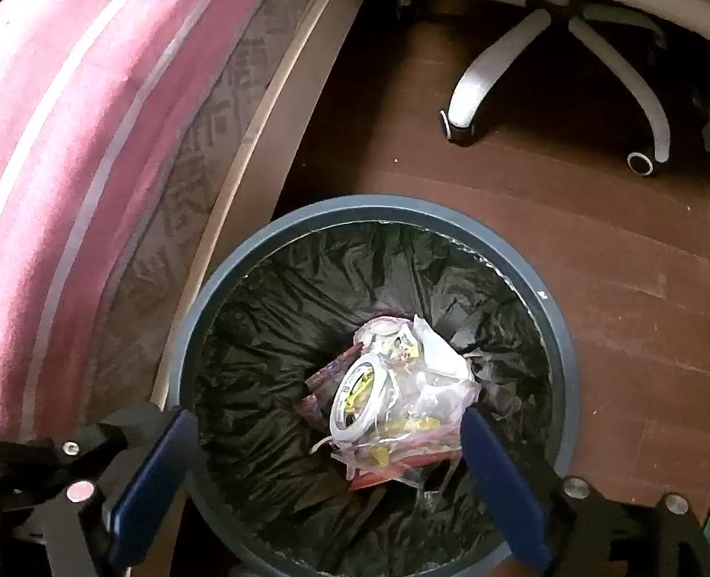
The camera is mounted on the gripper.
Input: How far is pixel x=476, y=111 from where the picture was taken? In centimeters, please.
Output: about 51.3 centimeters
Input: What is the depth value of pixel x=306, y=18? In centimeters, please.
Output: about 39.7 centimeters
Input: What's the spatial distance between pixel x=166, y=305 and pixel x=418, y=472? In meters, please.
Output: about 0.287 meters
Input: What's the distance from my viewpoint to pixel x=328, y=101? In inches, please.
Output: about 26.2 inches
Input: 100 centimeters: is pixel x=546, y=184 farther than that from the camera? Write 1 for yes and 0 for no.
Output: 0
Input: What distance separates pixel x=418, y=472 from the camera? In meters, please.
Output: about 0.356 meters
